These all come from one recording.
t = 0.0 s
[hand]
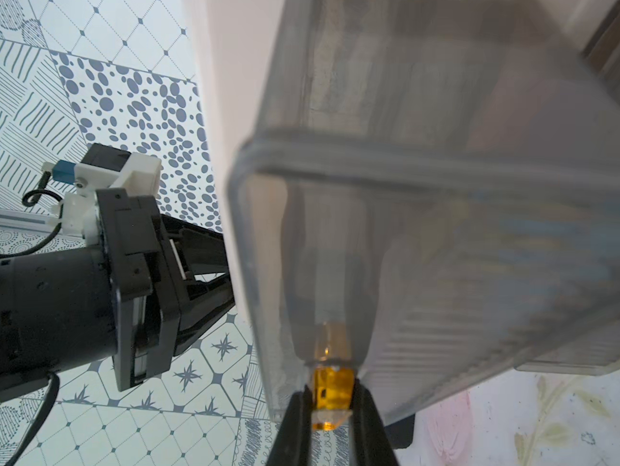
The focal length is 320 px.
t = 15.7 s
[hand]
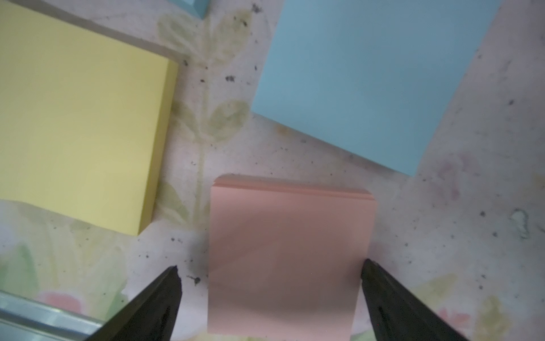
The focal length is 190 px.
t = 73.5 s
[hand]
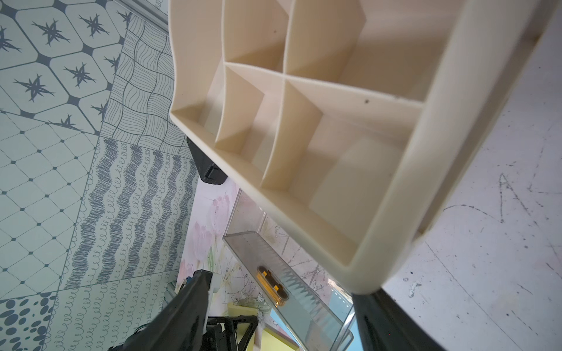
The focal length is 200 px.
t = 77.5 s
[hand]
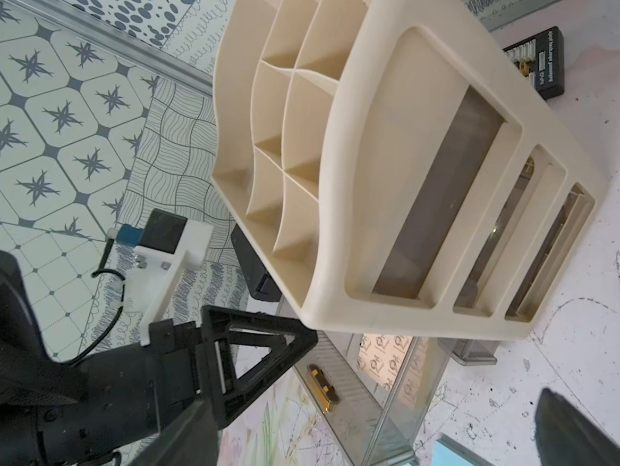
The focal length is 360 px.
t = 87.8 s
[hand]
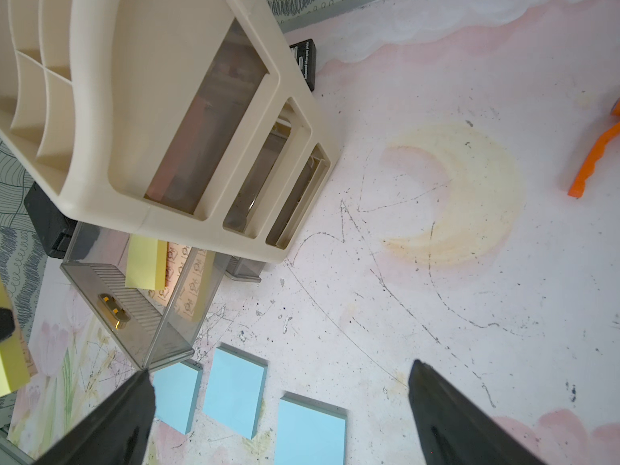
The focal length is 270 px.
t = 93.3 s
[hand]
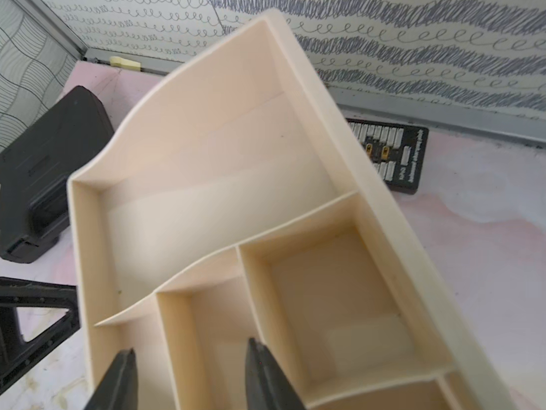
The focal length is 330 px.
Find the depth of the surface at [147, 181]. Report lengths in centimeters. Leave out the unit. 20.4
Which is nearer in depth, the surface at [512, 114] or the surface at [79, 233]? surface at [79, 233]
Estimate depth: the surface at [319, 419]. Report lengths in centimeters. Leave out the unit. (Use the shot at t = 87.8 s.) 29.5
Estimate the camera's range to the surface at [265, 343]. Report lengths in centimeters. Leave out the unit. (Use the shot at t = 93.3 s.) 12.4
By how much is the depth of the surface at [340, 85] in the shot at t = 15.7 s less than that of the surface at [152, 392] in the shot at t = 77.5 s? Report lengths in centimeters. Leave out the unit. 16.6
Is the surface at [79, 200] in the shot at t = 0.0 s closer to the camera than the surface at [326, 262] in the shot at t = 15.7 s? nope
